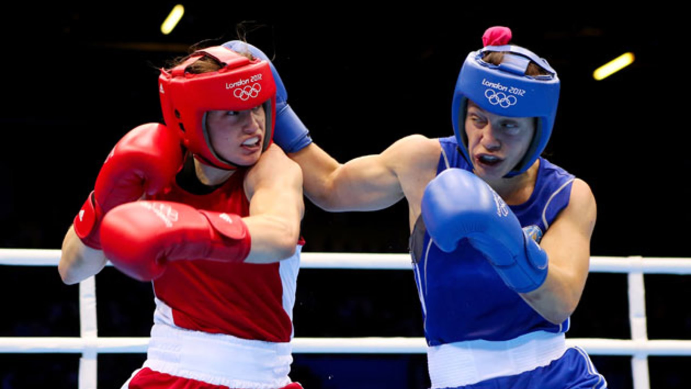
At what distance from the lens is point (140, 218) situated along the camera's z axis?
2.96 metres

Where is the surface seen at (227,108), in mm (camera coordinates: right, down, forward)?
(-259, -188, 3762)

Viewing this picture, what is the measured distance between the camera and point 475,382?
155 inches

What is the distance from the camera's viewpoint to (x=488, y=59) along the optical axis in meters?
4.21

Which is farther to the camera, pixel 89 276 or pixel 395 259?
pixel 395 259

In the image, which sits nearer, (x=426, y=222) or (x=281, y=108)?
(x=426, y=222)

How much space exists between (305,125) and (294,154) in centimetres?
876

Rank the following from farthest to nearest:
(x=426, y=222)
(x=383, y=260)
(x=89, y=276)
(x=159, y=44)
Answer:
(x=159, y=44) > (x=383, y=260) > (x=89, y=276) > (x=426, y=222)

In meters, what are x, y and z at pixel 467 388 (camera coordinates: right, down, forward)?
(0.28, 0.44, 3.95)

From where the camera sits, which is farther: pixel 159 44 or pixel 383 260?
pixel 159 44

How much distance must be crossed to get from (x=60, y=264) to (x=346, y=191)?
0.80 m

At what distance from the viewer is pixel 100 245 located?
380 centimetres

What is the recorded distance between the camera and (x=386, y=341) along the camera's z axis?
17.9ft

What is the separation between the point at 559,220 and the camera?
165 inches

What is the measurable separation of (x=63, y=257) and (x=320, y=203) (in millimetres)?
753

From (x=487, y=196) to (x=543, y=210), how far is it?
2.38ft

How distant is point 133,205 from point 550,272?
114 cm

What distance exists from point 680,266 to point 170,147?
97.9 inches

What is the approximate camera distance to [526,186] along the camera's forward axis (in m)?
4.32

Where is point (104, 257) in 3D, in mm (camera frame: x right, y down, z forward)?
(-577, 152, 4125)

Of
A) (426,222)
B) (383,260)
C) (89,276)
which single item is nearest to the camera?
(426,222)

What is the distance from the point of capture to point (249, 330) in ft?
12.7

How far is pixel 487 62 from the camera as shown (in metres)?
4.19
